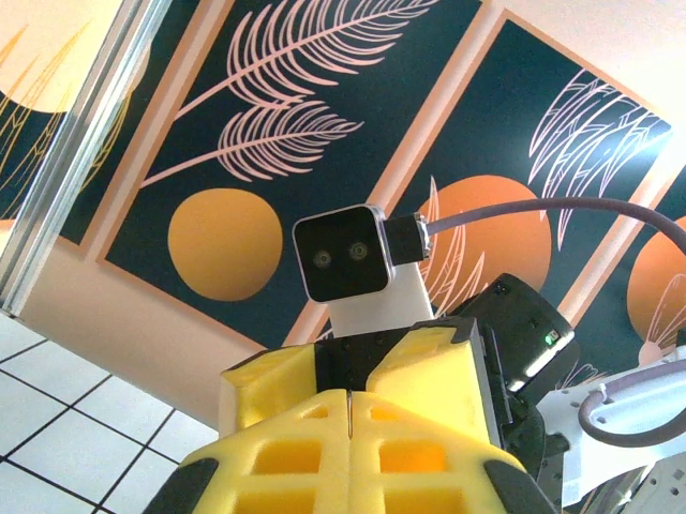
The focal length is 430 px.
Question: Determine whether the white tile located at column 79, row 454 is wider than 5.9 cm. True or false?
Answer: true

